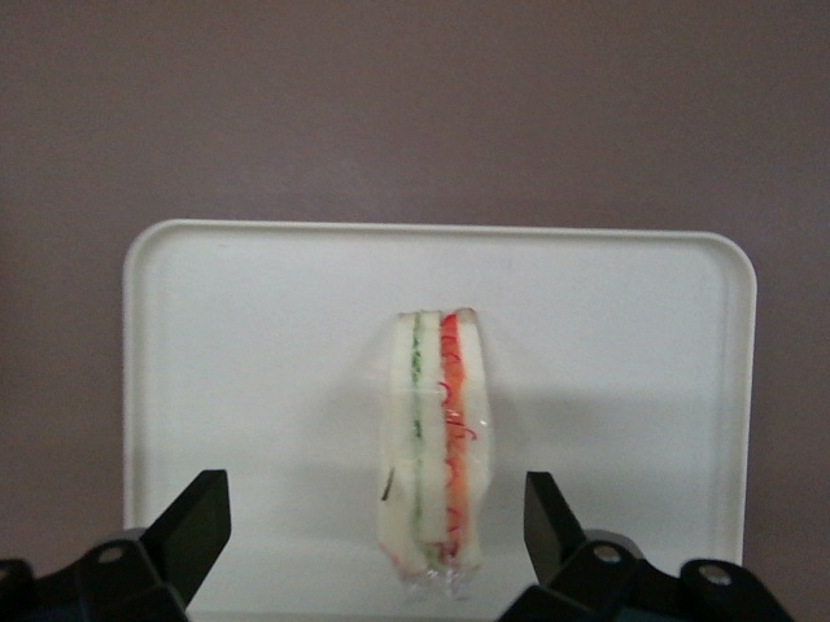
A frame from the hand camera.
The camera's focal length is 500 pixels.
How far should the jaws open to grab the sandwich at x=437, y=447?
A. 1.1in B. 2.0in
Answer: B
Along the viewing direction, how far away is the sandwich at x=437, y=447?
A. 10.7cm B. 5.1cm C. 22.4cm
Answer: C
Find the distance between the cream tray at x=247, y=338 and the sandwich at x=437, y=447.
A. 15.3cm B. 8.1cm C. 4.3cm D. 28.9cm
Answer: A
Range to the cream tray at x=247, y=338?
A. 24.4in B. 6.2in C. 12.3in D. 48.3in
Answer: C
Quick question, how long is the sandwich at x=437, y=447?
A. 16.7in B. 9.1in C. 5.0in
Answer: C
